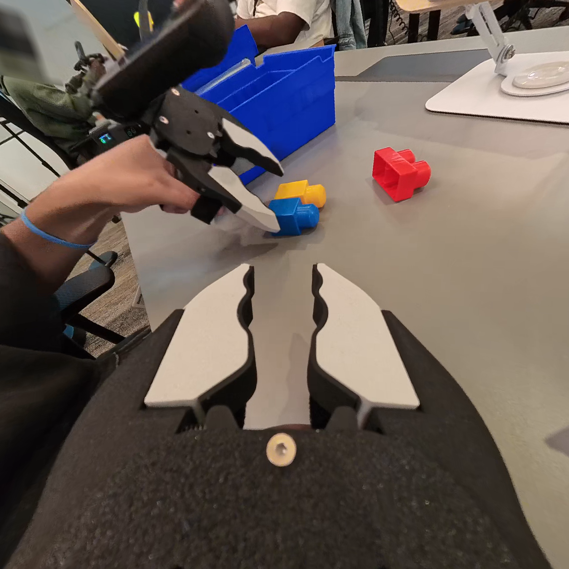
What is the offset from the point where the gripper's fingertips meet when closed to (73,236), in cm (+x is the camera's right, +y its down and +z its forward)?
(-23.2, -4.3, 12.0)

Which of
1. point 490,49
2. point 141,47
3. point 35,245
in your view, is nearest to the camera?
point 141,47

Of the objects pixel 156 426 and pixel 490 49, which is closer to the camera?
pixel 156 426

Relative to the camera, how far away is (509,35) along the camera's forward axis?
0.416 meters

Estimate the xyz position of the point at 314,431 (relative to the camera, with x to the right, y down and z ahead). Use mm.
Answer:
(7, 32, 53)

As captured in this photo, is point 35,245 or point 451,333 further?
point 35,245

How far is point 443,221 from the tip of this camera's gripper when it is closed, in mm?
185

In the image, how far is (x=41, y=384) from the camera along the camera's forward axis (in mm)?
250

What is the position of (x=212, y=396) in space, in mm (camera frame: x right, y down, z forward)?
(-19, 30, 64)

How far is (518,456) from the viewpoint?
0.415 feet

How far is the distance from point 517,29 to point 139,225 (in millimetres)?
3190

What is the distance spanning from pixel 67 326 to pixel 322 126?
65.83 inches

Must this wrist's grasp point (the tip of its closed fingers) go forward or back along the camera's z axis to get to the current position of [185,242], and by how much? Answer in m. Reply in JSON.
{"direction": "forward", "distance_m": 0.213}

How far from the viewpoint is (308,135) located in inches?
16.33

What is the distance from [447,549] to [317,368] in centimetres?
4.0

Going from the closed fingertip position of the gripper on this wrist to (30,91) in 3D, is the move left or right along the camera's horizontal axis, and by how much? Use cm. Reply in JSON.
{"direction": "left", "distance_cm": 147.1}

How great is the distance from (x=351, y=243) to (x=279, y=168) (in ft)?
0.435

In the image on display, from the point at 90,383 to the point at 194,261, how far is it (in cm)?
20.4

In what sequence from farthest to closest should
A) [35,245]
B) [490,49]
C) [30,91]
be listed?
1. [30,91]
2. [490,49]
3. [35,245]

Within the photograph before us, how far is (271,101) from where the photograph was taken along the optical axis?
34.3 cm

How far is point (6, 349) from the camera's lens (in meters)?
0.235

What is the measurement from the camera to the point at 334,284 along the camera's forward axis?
10.8cm

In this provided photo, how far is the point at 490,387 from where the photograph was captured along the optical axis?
14.7 cm

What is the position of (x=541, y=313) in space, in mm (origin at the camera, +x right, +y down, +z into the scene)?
(174, 19, 161)

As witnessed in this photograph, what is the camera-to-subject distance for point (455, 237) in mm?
217

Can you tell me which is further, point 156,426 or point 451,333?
point 451,333

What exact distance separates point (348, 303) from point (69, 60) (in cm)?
489.4
